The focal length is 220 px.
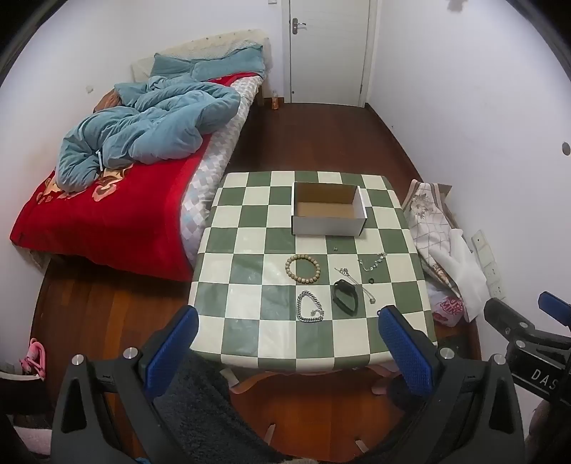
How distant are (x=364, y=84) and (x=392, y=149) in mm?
1009

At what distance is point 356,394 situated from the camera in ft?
2.21

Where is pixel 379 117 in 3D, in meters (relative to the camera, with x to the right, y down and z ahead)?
(0.948, -1.284, 1.849)

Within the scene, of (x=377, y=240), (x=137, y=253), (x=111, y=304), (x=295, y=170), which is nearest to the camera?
(x=377, y=240)

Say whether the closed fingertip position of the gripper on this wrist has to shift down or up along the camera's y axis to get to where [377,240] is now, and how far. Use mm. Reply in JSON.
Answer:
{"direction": "up", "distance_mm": 40}

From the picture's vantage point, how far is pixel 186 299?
891 millimetres

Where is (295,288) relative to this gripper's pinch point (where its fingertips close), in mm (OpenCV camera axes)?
(18, 68, 345)

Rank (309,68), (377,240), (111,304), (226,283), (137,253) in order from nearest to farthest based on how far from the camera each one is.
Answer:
(226,283), (377,240), (137,253), (111,304), (309,68)

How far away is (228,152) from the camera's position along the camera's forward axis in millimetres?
835

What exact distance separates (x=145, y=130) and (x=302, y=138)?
130.9 centimetres

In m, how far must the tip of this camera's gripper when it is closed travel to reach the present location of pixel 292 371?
0.35

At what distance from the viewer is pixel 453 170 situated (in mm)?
913

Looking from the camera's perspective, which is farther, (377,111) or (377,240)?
(377,111)

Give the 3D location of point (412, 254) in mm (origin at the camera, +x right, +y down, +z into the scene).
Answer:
(335, 33, 518)

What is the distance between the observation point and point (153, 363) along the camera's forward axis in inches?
2.47

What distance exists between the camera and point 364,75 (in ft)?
5.88

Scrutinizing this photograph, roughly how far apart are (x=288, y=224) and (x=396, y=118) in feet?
5.48

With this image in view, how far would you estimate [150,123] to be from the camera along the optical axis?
67.5 cm

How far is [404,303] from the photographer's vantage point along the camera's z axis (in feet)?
1.46

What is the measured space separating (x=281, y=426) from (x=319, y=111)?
256.4cm

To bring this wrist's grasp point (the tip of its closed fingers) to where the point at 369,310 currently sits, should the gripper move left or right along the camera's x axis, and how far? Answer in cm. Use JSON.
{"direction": "right", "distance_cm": 18.1}

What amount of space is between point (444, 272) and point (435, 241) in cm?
15.4

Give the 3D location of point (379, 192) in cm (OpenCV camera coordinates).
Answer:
(29.7, -15.9, 64.9)

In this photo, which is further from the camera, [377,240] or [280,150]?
[280,150]

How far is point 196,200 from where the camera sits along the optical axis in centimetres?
62.3

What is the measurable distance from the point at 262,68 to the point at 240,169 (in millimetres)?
1111

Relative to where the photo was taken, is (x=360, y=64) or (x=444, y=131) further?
(x=360, y=64)
